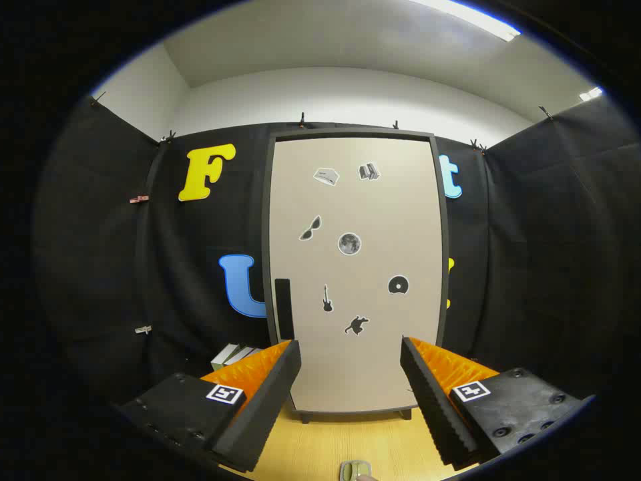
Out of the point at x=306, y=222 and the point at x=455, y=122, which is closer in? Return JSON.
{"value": "point at x=306, y=222"}

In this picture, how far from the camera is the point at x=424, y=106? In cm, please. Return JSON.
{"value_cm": 102.5}

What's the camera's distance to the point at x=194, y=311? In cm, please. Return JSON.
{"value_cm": 81.0}

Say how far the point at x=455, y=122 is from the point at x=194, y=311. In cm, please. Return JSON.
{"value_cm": 188.7}

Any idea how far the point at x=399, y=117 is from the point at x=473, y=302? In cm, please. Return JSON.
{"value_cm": 128.8}

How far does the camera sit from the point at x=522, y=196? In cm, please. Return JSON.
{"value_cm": 69.6}

